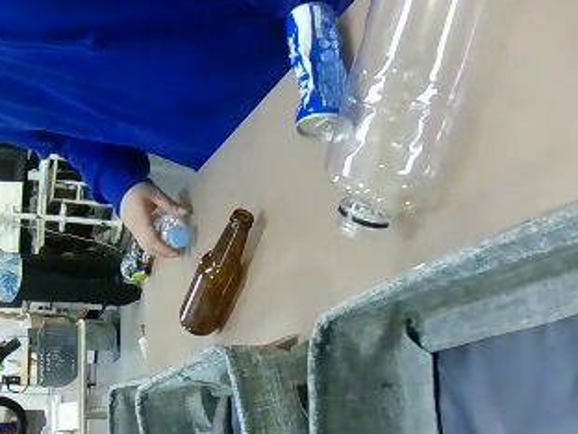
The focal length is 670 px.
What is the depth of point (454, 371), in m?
0.442
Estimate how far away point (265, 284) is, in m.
0.755
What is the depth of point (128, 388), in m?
1.101
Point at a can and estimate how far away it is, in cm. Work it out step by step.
Pixel: (317, 67)
Endpoints: (293, 73), (348, 67)
Apparent size = sqrt((348 - 293)^2 + (73 - 67)^2) = 55 px
Actual size: about 5.2 cm
Distance from the camera = focal length * actual size / apparent size = 670 * 5.2 / 55 = 63.3 cm
